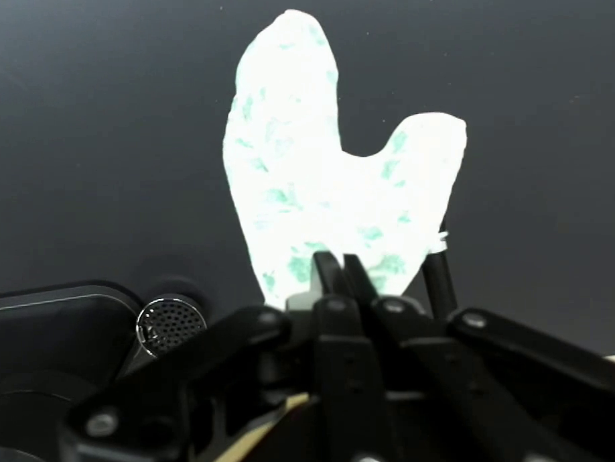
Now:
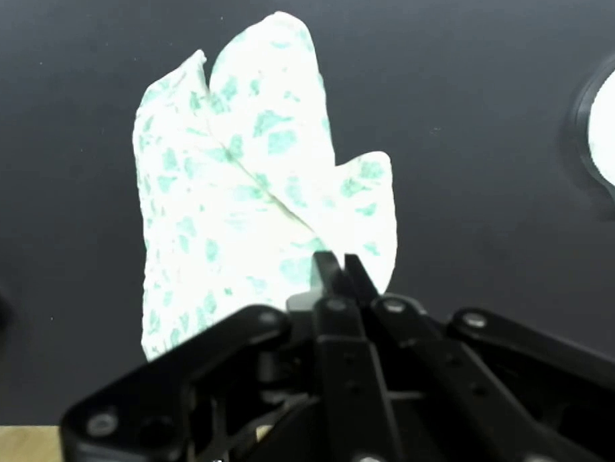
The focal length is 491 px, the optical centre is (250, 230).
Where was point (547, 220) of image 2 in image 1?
out of view
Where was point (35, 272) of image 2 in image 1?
[229, 272]
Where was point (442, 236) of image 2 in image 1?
[587, 193]
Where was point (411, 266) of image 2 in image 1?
[557, 224]
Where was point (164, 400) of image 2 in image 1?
on the gripper
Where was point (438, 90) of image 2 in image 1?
[576, 61]
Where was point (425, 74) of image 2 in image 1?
[563, 49]
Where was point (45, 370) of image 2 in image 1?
hidden
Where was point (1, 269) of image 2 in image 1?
[201, 273]
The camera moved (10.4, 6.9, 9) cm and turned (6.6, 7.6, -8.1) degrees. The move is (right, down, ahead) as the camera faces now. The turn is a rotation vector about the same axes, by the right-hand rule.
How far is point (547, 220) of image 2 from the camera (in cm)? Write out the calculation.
In image 1: out of view, so can't triangulate
Estimated depth ≈ 53.0 cm
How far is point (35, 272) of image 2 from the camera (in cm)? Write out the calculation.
In image 1: (229, 272)
Lens distortion: small
Corrected for the turn = (229, 272) rotated by (-6.6, -7.6, 8.1) degrees = (152, 323)
Shift in x = 152 - 35 = 117 px
Pixels from centre = 152 - 250 = -98 px
Depth = (focal length * move right - pixels from centre * move ahead) / shift = (491 * 10.4 - (-98) * 9) / 117 = (5106.4 - (-882)) / 117 = 5988.4 / 117 = 51.2 cm
